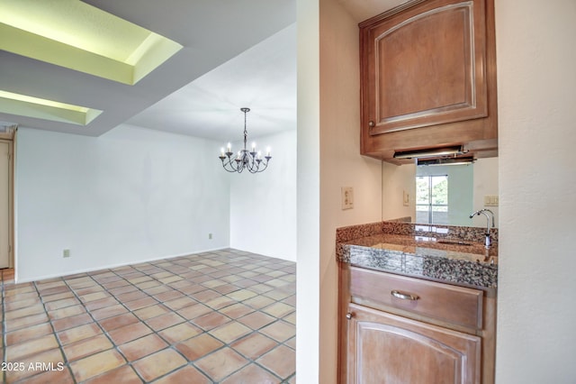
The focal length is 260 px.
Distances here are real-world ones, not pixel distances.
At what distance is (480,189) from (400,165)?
0.52 meters

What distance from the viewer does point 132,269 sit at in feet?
14.2

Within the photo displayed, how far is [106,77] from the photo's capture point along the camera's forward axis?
7.00 ft

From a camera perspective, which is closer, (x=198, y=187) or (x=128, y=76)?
(x=128, y=76)

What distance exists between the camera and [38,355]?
1.98m

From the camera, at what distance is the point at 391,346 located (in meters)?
1.17

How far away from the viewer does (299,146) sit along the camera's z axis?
1.30 meters

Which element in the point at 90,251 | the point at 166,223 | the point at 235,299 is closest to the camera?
the point at 235,299

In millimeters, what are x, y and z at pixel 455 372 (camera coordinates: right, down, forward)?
(653, 703, 1011)

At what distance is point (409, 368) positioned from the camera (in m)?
1.12

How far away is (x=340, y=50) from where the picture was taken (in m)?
1.38

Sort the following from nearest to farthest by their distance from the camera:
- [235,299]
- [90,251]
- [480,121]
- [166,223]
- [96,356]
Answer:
[480,121], [96,356], [235,299], [90,251], [166,223]

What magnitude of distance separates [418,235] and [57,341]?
2.99 m

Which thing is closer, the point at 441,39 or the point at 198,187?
the point at 441,39

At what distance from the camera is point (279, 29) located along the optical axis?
1.53 meters

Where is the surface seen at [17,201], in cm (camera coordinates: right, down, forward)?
(-380, 13, 365)

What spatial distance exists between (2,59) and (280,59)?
1985 millimetres

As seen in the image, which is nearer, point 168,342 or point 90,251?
point 168,342

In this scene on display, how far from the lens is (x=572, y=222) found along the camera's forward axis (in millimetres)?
784

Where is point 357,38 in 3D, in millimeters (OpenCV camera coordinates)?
(411, -903, 1528)

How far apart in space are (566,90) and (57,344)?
343 cm

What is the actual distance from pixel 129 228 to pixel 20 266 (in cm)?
140

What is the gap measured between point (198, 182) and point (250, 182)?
3.60 ft
